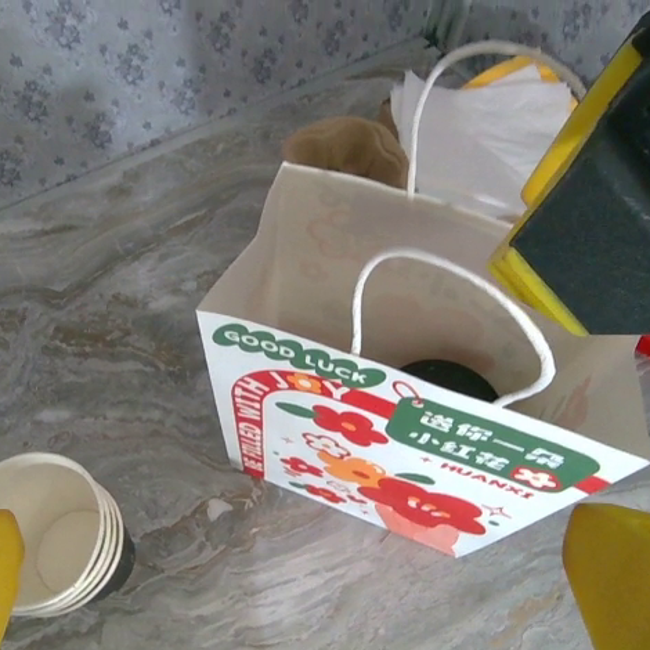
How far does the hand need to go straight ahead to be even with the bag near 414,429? 0.164 m.
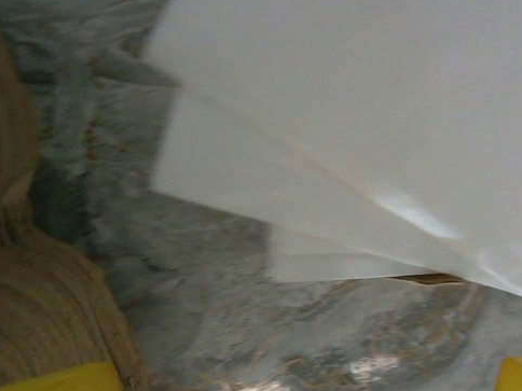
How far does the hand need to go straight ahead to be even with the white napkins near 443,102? 0.084 m.
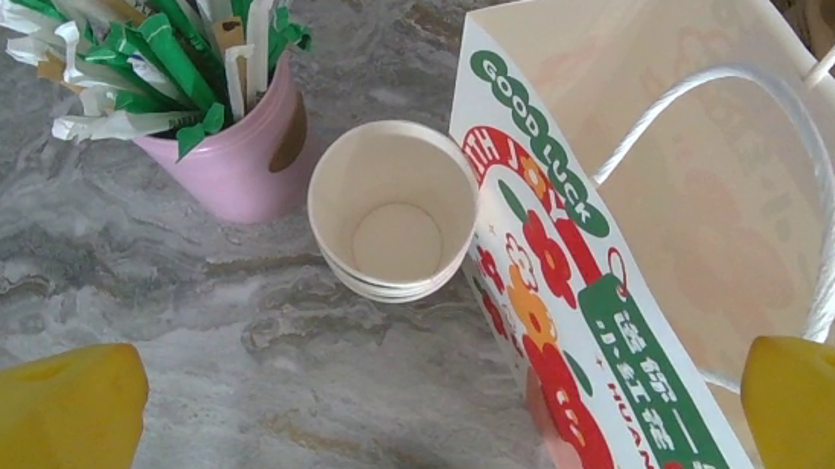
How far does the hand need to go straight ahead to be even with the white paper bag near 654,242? 0.257 m.
